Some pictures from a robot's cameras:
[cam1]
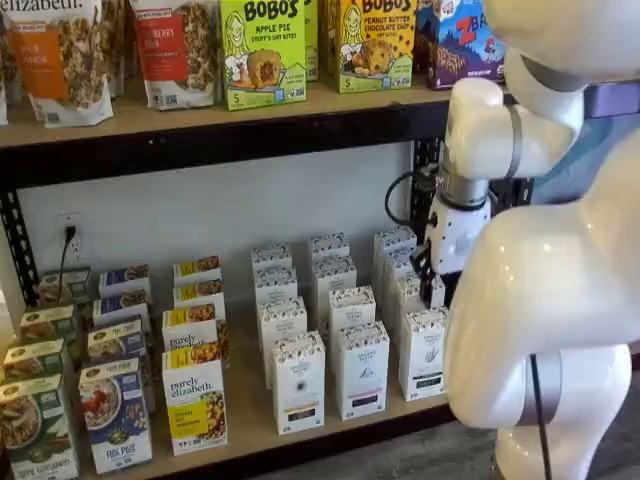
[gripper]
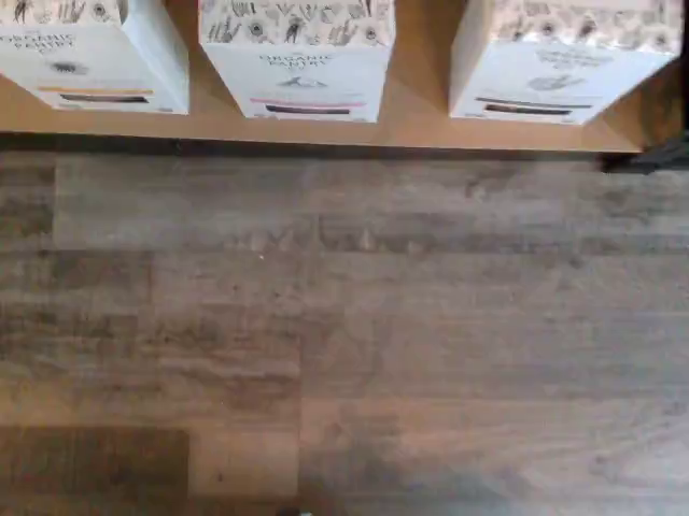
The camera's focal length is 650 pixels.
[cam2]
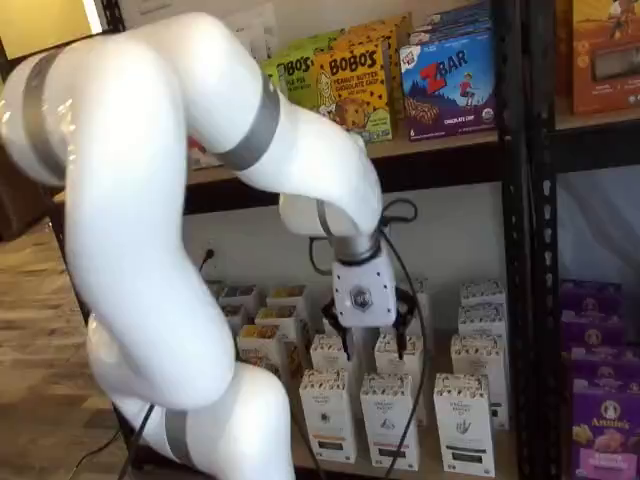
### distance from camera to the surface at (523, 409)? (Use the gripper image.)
Somewhere near 0.645 metres.

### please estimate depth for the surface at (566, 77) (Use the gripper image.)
Around 0.463 metres.

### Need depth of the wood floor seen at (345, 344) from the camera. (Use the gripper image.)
Around 0.645 metres.

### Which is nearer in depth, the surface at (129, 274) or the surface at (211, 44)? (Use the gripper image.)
The surface at (211, 44).

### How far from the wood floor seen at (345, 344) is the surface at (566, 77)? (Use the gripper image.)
I get 0.321 metres.

